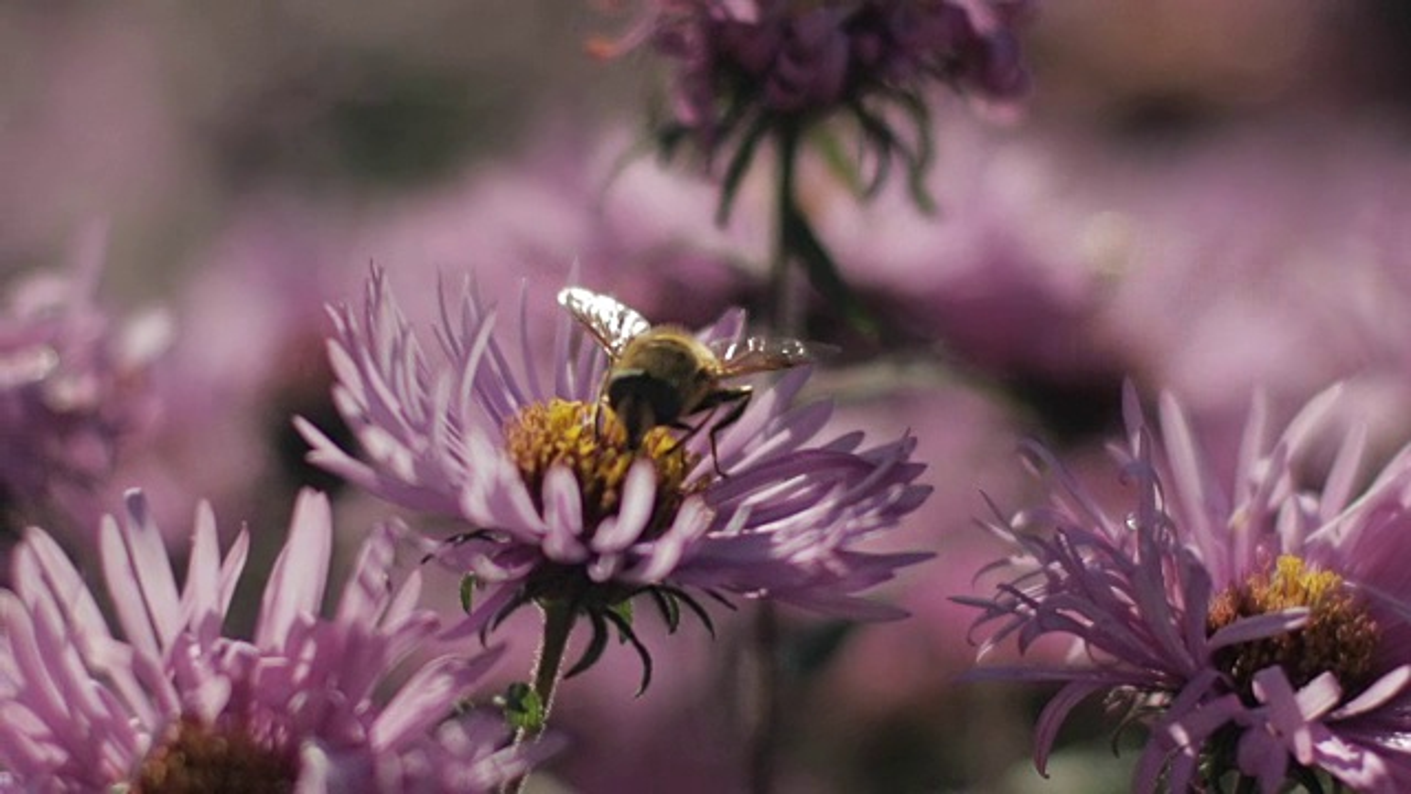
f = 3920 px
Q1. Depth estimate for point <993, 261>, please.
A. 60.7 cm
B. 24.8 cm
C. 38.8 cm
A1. C. 38.8 cm

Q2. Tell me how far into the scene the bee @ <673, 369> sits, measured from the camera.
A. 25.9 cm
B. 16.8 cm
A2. A. 25.9 cm

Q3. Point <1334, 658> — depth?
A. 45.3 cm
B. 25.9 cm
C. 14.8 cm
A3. B. 25.9 cm

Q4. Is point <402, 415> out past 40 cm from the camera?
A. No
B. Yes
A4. A. No

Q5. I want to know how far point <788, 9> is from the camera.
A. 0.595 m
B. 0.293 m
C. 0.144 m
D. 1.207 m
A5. B. 0.293 m

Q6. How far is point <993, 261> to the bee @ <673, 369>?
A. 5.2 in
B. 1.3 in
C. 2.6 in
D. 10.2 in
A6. A. 5.2 in

